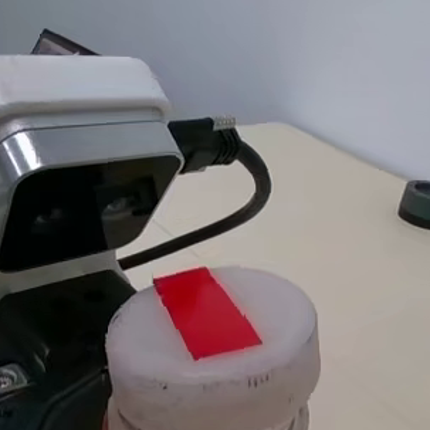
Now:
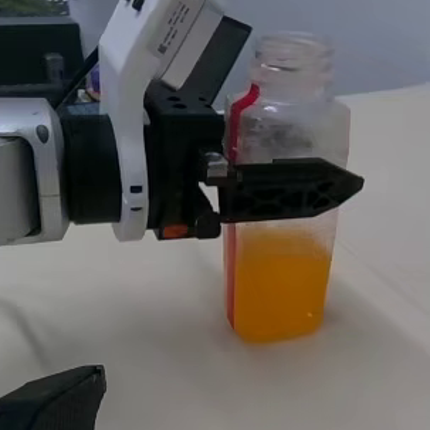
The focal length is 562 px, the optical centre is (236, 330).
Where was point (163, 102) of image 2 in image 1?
moved
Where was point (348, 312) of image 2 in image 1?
hidden
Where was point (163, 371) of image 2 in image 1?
hidden
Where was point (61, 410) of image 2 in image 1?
on the gripper
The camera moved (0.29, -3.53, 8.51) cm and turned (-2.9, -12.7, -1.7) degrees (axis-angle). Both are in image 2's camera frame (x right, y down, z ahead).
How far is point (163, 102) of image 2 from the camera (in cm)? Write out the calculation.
In image 1: it moved, so can't triangulate
Depth by eye ≈ 24.2 cm
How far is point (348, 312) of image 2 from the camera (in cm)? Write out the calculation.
In image 1: hidden, so can't triangulate
Depth by eye ≈ 34.9 cm
